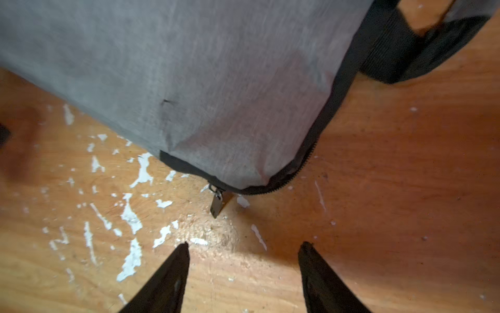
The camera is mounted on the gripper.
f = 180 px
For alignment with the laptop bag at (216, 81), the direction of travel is left.
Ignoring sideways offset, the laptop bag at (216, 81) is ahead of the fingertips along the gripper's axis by 3.6cm.
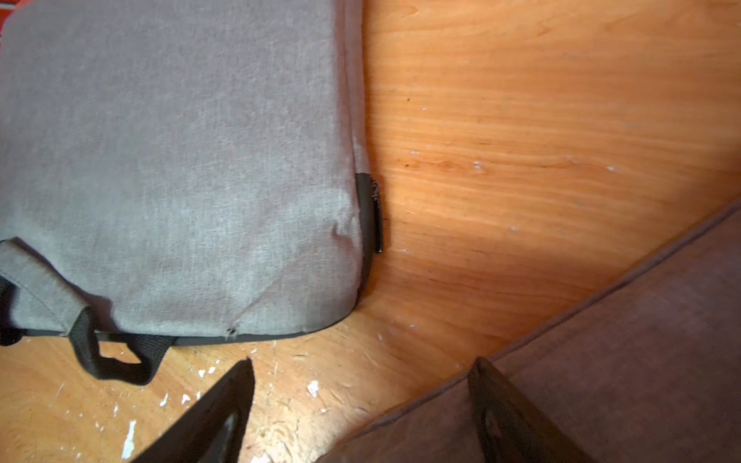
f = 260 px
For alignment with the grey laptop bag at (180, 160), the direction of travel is left.
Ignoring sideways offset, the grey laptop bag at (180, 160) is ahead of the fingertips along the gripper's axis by 8.5cm.
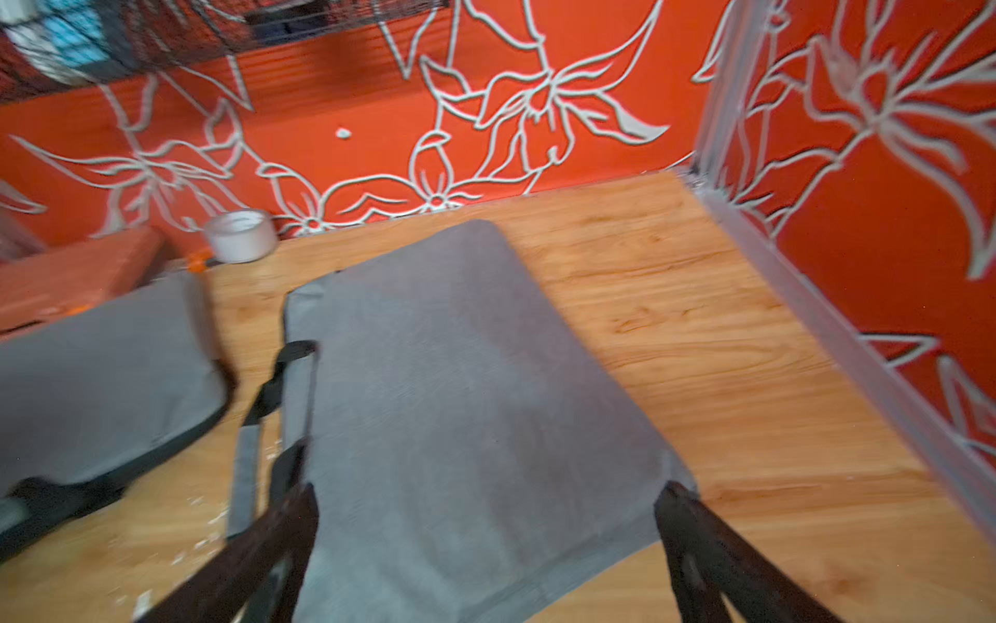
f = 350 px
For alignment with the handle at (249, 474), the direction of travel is left.
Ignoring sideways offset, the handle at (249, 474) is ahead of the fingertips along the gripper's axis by 17.7cm.
